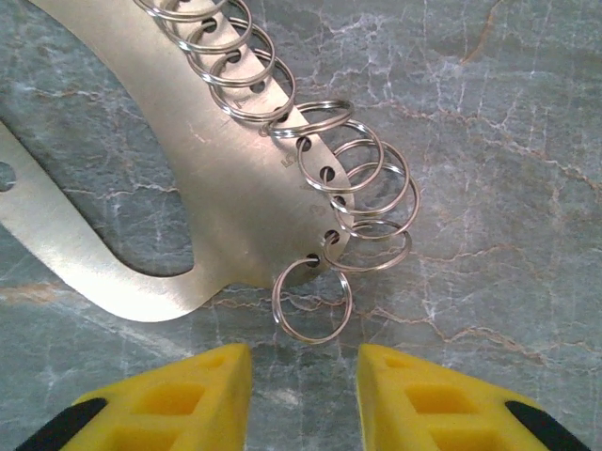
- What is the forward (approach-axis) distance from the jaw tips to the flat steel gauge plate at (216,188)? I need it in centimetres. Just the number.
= 2.7
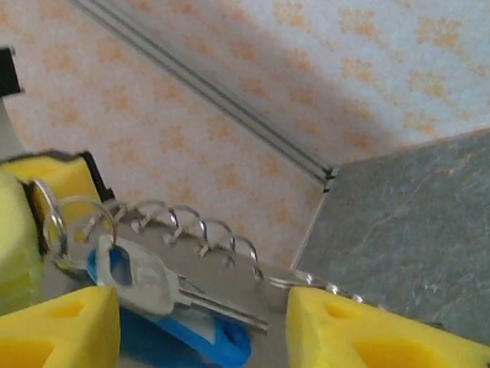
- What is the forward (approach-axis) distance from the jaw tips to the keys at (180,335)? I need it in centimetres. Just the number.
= 2.2
